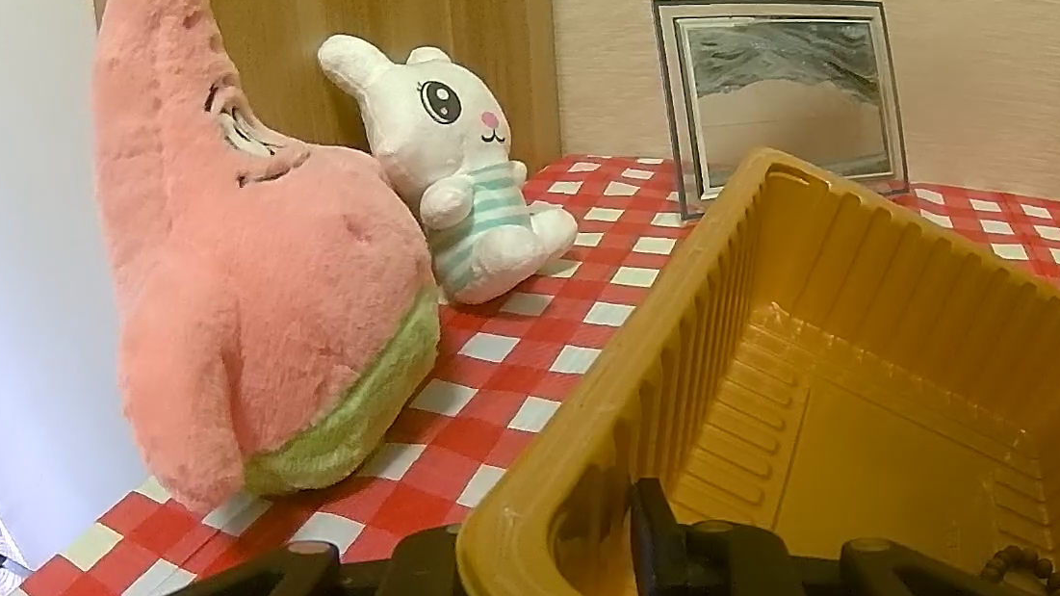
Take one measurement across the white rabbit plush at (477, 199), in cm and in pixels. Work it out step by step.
Real size ≈ 15.3 cm
Edges: (402, 61), (522, 280)
Size in pixels = √((522 - 402)² + (280 - 61)²) = 250 px
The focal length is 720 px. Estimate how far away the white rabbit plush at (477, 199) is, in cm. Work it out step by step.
Depth = focal length × real size / size in pixels = 720 × 15.3 / 250 = 44.1 cm
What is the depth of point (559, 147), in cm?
77.2
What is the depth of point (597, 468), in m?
0.14
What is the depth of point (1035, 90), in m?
0.57
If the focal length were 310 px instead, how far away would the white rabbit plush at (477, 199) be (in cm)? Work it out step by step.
Depth = focal length × real size / size in pixels = 310 × 15.3 / 250 = 19.0 cm
